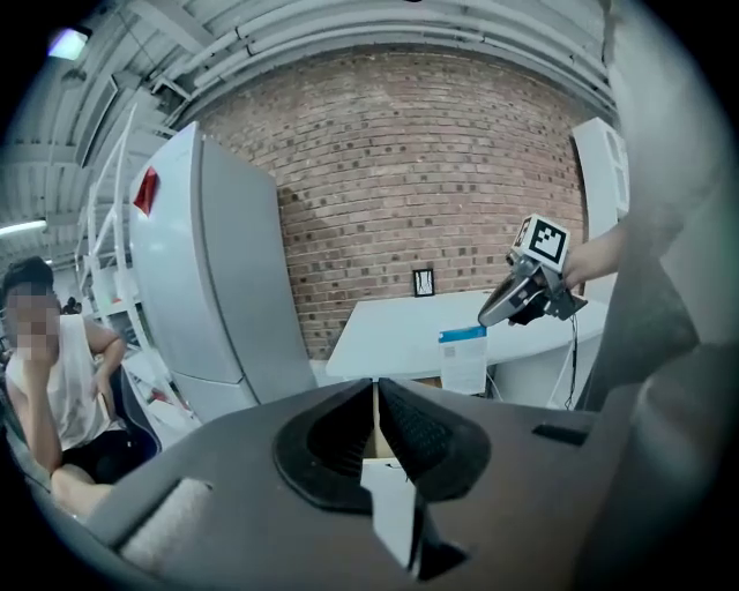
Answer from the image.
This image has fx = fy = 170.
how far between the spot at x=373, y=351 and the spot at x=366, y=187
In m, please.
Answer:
0.820 meters.
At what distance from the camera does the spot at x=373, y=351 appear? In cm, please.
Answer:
50.3 centimeters.
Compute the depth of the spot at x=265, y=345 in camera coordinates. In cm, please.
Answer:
66.0 centimeters.
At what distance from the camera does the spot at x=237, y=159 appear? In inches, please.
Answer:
19.1 inches.
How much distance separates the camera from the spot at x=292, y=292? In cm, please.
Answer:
102.3 centimeters.
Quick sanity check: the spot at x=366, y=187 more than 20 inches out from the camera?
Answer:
Yep.
